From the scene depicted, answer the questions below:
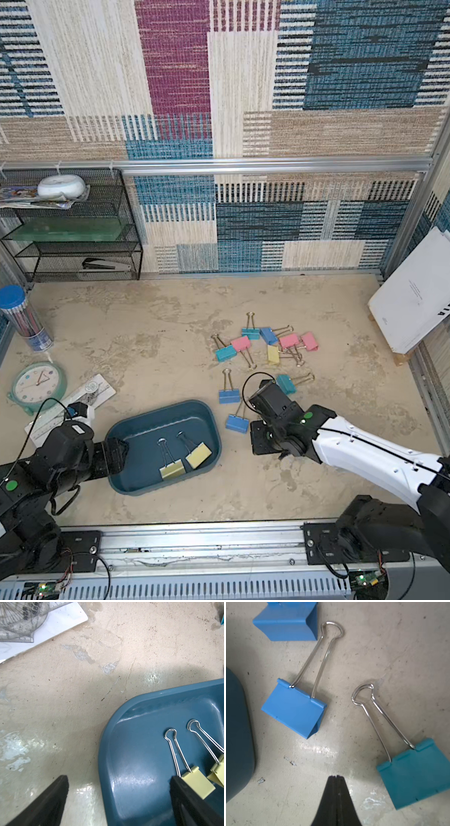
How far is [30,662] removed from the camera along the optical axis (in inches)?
5.46

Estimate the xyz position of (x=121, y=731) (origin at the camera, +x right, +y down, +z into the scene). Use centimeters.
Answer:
(1.3, 2.0, 15.6)

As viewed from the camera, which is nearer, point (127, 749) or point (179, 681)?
point (127, 749)

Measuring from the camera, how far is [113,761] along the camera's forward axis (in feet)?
0.493

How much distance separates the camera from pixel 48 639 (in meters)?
0.143

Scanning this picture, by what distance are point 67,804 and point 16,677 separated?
0.132 metres

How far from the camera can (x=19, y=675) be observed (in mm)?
135

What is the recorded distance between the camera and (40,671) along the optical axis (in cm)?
14.0

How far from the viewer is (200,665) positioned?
0.201 m

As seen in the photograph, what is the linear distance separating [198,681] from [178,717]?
0.072 m

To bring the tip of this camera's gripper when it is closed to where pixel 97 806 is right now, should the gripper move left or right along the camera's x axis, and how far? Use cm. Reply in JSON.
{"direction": "left", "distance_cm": 2.4}

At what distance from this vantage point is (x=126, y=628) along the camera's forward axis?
0.171 metres

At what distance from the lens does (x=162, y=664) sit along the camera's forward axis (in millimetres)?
180

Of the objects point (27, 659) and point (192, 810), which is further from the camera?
point (27, 659)

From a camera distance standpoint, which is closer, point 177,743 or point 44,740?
point 44,740

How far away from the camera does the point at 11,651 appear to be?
0.440ft

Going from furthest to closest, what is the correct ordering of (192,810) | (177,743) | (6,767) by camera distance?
(177,743) > (6,767) > (192,810)

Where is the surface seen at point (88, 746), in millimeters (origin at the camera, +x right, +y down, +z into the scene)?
(-26, 34, 146)

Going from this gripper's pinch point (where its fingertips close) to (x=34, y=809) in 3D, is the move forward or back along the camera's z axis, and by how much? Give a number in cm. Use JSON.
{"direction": "back", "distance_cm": 3.3}

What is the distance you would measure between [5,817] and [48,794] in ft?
0.298

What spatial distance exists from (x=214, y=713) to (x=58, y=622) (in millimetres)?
258

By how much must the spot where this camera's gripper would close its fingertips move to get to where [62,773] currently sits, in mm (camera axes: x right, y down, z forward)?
(-59, 10, 41)

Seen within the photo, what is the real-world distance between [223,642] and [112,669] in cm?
23.5

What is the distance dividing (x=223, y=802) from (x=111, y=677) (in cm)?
22.4

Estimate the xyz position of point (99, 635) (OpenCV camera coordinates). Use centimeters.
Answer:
(-1.5, -9.4, 16.0)

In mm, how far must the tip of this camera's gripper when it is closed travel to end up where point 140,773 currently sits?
70

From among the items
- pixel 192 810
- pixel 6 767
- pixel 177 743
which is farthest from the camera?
pixel 177 743
